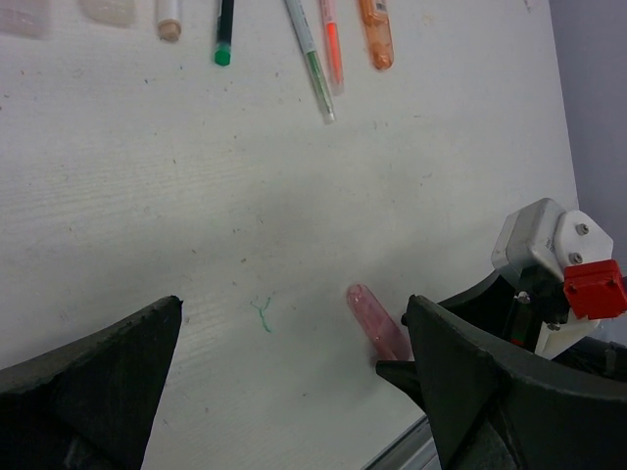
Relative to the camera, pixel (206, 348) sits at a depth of 23.0 cm.
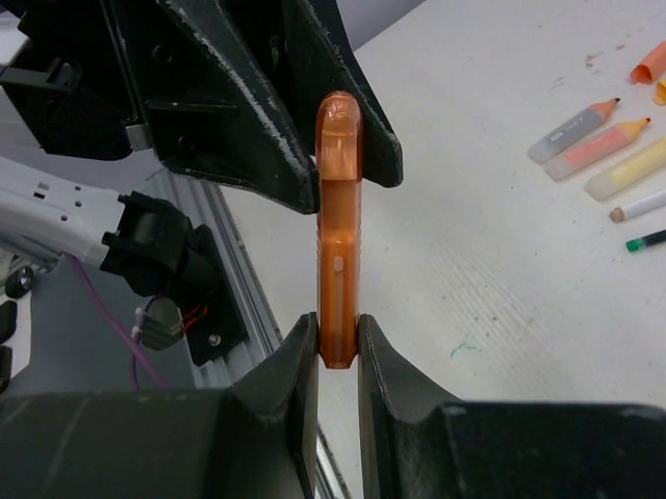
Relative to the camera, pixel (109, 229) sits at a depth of 37.8 cm.
